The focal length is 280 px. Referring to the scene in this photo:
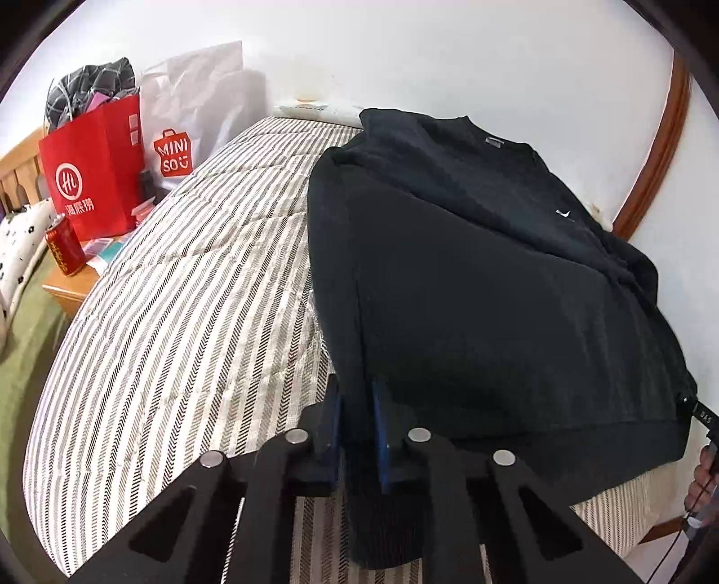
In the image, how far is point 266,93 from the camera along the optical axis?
1.335 feet

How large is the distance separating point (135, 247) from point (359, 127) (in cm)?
43.0

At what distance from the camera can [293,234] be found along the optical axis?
0.650 ft

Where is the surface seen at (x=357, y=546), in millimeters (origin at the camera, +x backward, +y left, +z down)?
(-82, -1, 96)

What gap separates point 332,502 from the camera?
97mm

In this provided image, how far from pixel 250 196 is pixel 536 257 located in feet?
0.894

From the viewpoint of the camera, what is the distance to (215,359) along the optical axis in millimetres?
125

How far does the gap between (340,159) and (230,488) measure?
288 millimetres

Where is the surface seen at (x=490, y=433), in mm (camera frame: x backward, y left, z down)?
(-126, -73, 66)

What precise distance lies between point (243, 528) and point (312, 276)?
13.2cm

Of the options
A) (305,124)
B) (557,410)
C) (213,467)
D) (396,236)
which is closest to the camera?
(213,467)

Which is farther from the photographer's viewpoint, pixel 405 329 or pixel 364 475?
pixel 405 329

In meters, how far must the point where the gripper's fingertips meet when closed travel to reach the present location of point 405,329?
0.044

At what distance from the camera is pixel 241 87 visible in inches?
14.05

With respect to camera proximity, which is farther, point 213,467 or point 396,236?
point 396,236

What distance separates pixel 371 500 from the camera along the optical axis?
9.4 cm

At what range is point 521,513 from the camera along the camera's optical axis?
44 mm

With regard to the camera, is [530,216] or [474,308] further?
[530,216]

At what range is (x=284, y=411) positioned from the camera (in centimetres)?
11.8

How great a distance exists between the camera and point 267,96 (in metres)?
0.412

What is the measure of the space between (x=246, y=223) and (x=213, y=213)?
36 millimetres

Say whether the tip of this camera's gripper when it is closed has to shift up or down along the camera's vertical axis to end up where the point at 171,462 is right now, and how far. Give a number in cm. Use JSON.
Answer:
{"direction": "down", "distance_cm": 3.2}

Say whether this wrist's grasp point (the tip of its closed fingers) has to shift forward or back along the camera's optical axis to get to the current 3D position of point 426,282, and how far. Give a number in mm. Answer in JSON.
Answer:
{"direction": "forward", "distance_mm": 44}

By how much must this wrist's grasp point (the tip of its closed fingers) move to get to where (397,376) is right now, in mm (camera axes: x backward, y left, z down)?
(-7, -21, -1)

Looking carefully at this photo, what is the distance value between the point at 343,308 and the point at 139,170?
54.9cm

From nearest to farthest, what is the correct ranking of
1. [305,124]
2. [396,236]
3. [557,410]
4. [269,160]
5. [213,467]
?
[213,467] → [557,410] → [396,236] → [269,160] → [305,124]

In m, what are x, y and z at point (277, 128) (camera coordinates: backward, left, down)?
(-0.368, 0.128, -0.299)
